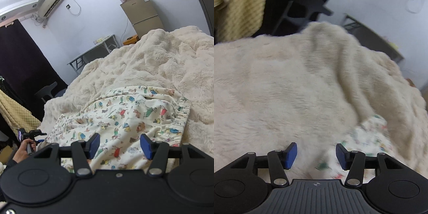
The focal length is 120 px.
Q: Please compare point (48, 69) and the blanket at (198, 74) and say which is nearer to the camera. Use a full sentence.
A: Between point (48, 69) and the blanket at (198, 74), the one that comes first in depth is the blanket at (198, 74).
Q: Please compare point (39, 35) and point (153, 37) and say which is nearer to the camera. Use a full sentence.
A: Between point (39, 35) and point (153, 37), the one that comes first in depth is point (153, 37).
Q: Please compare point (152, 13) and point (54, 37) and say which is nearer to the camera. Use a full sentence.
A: Between point (152, 13) and point (54, 37), the one that comes first in depth is point (152, 13).
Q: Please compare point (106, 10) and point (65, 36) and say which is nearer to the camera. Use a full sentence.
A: Between point (106, 10) and point (65, 36), the one that comes first in depth is point (106, 10).
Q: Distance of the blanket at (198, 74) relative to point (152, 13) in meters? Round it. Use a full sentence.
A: The distance separating point (152, 13) and the blanket at (198, 74) is roughly 1.3 meters.
